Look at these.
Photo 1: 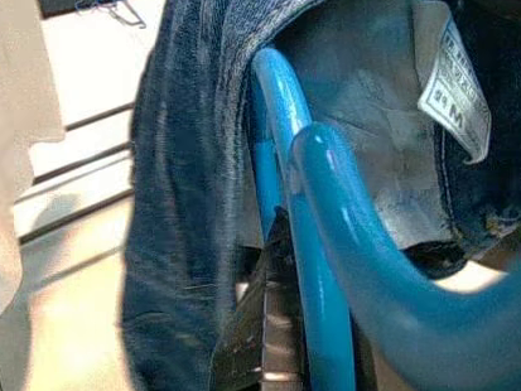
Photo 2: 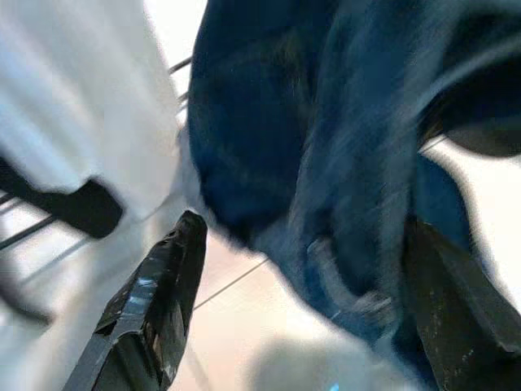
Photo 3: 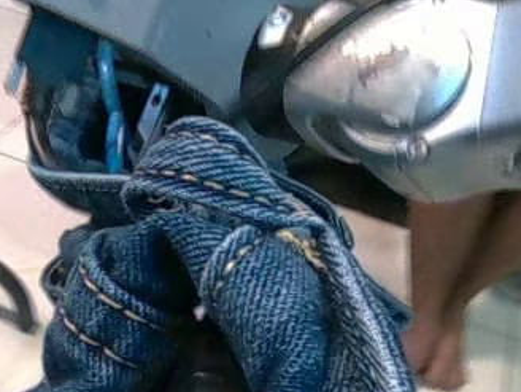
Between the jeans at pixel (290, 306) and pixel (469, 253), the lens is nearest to the jeans at pixel (290, 306).
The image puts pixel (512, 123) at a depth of 7.7 inches.
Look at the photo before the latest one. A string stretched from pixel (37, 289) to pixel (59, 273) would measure 2.4 inches.
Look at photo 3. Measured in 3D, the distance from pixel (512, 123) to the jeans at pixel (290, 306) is 5.8 inches.
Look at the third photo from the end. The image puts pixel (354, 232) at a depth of 2.6 inches.
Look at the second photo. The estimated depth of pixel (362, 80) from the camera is 3.4 inches.
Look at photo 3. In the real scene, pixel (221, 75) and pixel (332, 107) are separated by 1.4 inches, point to point.
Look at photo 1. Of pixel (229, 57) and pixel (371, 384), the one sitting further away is pixel (229, 57).
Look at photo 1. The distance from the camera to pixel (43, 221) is 38.6 inches.
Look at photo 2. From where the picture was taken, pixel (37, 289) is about 30.9 inches away.
